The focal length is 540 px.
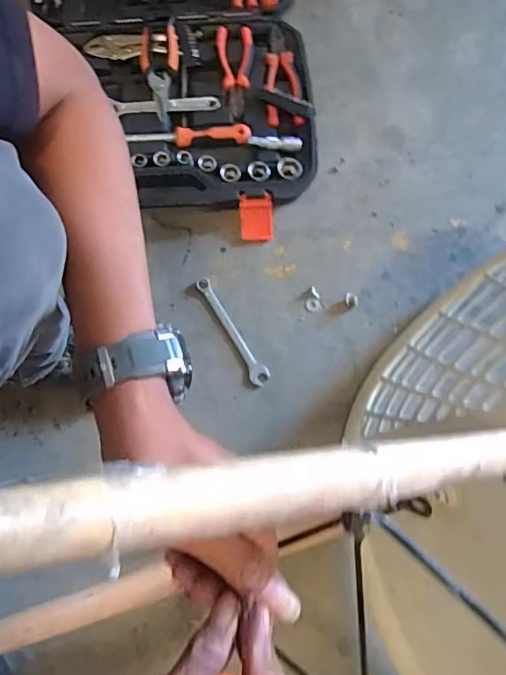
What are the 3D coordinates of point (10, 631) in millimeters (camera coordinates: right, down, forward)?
(-208, 230, 495)

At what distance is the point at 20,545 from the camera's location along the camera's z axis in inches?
6.86

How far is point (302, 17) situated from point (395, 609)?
0.794 metres

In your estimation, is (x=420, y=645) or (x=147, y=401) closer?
(x=147, y=401)

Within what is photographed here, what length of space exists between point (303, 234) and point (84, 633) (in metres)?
0.536

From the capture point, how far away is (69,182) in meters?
0.323

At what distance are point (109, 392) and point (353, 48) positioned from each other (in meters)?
0.722

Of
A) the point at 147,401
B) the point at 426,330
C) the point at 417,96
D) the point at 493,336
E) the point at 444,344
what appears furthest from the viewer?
the point at 417,96

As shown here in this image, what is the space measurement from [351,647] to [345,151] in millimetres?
602

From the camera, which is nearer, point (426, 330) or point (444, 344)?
point (444, 344)

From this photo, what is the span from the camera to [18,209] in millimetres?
251

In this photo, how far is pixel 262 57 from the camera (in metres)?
0.739

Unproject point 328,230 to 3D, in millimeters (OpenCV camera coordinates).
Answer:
(100, -166, 750)

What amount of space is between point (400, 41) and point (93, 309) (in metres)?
0.734

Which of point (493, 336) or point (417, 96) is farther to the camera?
point (417, 96)

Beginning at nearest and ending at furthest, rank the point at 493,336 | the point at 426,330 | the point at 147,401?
the point at 147,401, the point at 493,336, the point at 426,330

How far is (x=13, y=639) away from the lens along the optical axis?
49.5 cm

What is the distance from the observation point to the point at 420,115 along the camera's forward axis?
2.579 ft

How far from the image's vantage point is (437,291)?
735 mm

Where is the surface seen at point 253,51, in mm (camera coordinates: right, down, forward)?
(-2, -446, 745)

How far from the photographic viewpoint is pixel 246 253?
73.4cm

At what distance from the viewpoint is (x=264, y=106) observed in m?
0.725

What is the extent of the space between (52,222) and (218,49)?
60.6 centimetres
